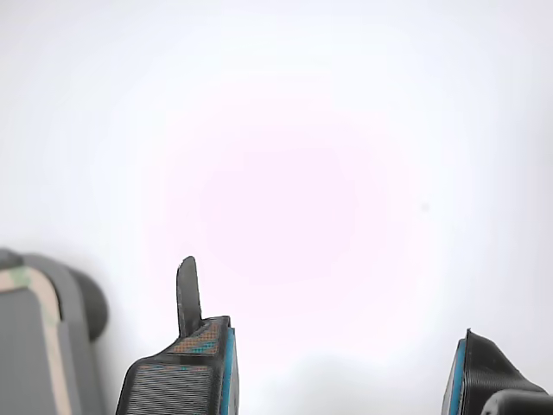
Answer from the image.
Question: Depth to the spot at pixel (324, 143), please. I need it in mm. Digits only.
Answer: 363

Question: Work out how far the spot at pixel (322, 368) is from the camera's viewpoint. I need it in mm. Digits only.
Answer: 332

Question: What's the z-distance of the spot at pixel (415, 68) from the camera, in mm? Digits only.
Answer: 372

Question: the depth at the spot at pixel (16, 241), in mm? Digits only.
Answer: 359

Question: What depth does the camera see the spot at pixel (41, 162) at, in mm? Digits only.
Answer: 370

Question: What depth does the camera see the spot at pixel (426, 284) at, in mm? Digits only.
Answer: 340

Question: Estimate the distance between the camera and the spot at pixel (148, 54). I need it in mm. Digits only.
Answer: 384

